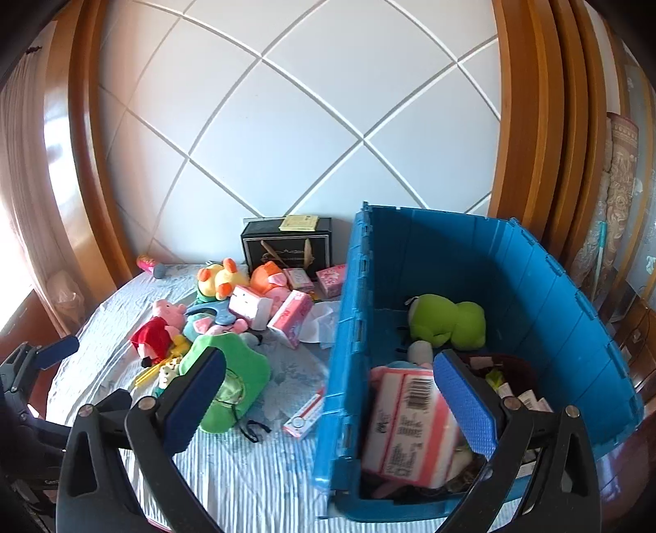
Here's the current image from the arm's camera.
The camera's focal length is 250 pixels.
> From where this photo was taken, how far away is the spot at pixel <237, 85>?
Around 0.578m.
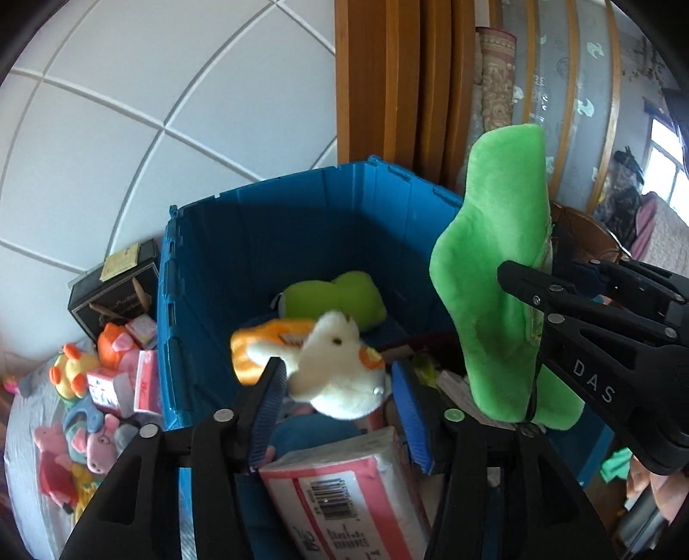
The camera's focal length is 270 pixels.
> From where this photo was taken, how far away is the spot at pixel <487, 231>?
Around 0.132m.
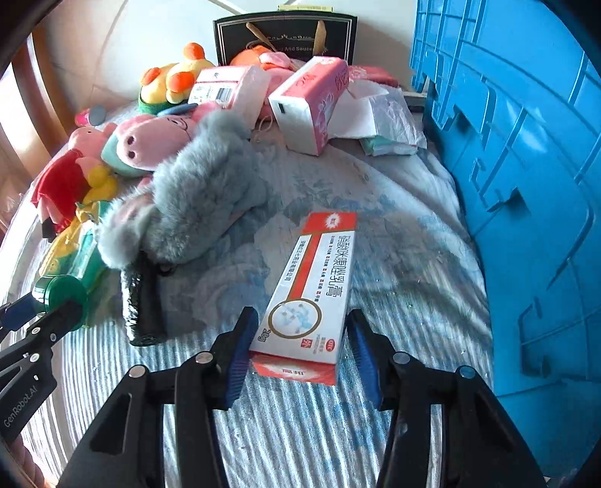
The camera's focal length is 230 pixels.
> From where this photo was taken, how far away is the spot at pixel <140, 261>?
Around 0.162m.
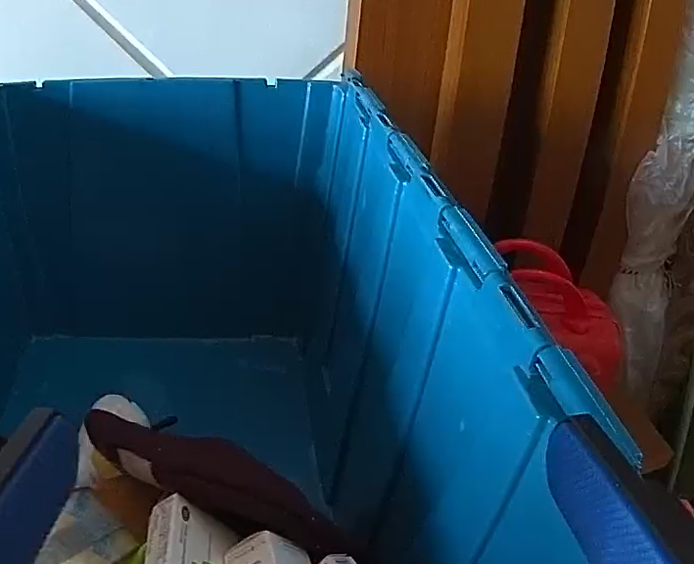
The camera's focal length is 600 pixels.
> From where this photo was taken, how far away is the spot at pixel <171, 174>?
Around 0.577m.
